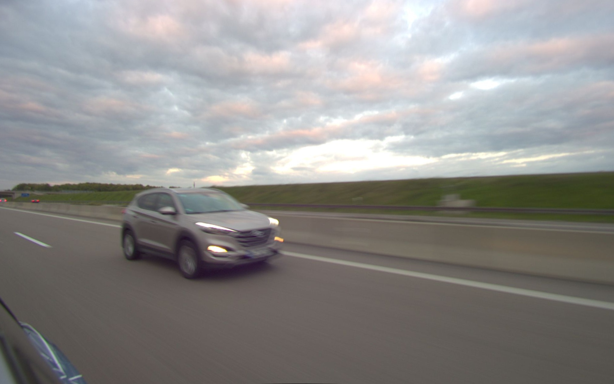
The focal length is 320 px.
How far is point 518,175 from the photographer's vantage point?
1064 inches

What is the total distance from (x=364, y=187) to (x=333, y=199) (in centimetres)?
379

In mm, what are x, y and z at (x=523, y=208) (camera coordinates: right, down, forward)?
(14298, 1123, 20560)

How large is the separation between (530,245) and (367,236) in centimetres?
331

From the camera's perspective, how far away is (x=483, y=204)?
25.6 metres

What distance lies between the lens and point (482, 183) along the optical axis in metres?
28.4

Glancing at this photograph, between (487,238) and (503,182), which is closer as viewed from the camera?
(487,238)

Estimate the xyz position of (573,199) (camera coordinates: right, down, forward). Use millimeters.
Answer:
(19205, 559, 22603)

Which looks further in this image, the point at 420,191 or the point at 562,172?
the point at 420,191

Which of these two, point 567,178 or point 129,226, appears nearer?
point 129,226

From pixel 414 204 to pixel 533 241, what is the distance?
24.6 m

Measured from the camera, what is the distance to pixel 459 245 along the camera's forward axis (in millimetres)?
6509

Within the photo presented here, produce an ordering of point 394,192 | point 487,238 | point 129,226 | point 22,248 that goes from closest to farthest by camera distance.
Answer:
point 487,238, point 129,226, point 22,248, point 394,192

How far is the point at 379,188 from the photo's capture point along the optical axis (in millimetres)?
35038

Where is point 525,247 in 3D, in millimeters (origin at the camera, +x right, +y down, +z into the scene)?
(4037, 993, 5767)

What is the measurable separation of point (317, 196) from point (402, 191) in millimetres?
10598

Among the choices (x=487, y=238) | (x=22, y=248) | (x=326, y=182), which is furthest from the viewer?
(x=326, y=182)

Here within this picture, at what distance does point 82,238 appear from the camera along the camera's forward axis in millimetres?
11536

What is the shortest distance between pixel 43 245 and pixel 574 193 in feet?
100

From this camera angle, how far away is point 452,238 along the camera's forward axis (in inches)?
261

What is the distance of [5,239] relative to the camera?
38.0ft

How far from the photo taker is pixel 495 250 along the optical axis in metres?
6.05

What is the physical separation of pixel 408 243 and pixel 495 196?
2332cm
